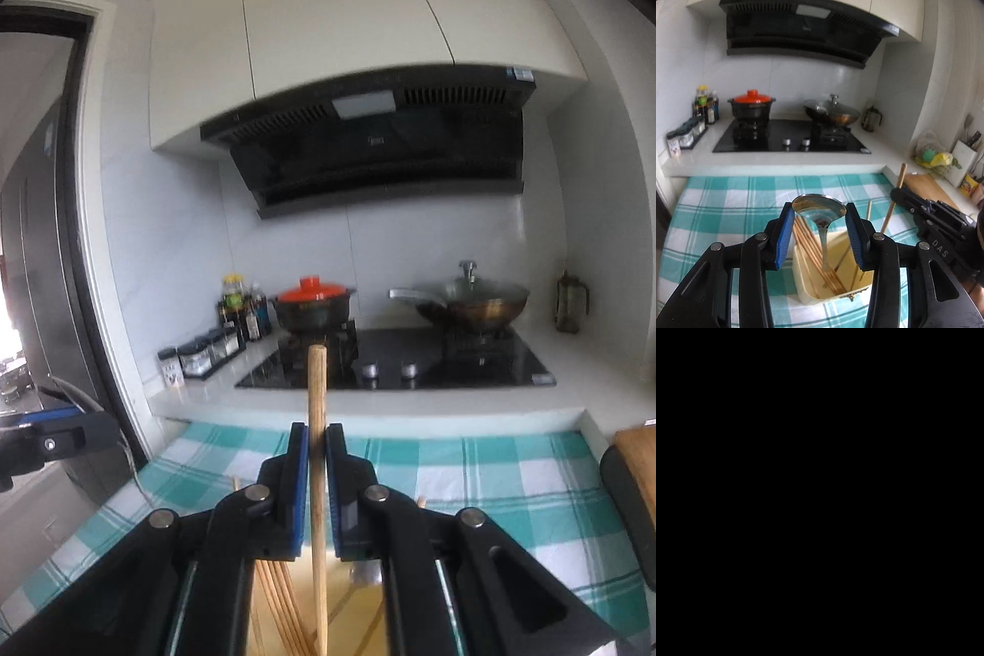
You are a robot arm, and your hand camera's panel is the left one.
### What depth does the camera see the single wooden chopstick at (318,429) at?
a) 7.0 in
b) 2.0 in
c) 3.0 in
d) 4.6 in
d) 4.6 in

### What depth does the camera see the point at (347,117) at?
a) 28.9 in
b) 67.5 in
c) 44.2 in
a) 28.9 in

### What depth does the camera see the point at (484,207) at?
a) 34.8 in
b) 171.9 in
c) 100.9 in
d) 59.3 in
a) 34.8 in

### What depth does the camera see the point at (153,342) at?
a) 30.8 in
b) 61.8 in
a) 30.8 in

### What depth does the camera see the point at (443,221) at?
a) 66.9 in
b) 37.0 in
b) 37.0 in

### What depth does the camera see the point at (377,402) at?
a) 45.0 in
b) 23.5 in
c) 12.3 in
b) 23.5 in

